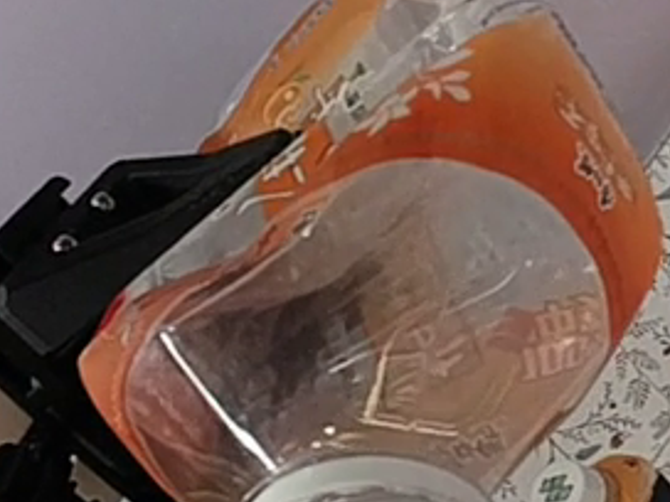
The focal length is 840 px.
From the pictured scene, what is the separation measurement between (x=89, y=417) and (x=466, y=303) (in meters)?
0.128

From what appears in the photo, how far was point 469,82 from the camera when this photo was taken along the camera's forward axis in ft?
0.433

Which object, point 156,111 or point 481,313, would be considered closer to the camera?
point 481,313

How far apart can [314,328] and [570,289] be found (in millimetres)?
39

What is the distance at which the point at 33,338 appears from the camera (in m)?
0.196

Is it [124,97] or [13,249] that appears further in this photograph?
[124,97]

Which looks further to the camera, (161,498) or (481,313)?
(161,498)

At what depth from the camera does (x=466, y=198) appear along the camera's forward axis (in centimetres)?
12.2

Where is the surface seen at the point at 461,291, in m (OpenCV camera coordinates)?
(0.018, 0.006, 0.117)

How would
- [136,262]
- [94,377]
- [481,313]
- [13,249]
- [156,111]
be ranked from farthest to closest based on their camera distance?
[156,111] → [13,249] → [136,262] → [94,377] → [481,313]

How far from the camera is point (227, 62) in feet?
2.112

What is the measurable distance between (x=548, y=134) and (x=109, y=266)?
0.108m

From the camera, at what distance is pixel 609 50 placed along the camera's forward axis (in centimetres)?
75.7

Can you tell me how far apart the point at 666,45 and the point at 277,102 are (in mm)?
681

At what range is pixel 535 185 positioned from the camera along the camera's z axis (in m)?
0.126

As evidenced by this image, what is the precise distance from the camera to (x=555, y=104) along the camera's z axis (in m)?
0.135

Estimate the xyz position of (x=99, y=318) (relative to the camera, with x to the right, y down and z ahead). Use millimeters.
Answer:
(-55, 16, 192)

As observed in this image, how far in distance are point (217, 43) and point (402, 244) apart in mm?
550

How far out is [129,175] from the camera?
0.730 ft

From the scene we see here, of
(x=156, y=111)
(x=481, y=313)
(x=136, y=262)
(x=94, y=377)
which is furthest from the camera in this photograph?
(x=156, y=111)

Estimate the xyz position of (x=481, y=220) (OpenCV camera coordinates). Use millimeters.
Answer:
(21, -4, 121)

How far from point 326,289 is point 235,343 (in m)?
0.015

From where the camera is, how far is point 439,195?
12.2cm
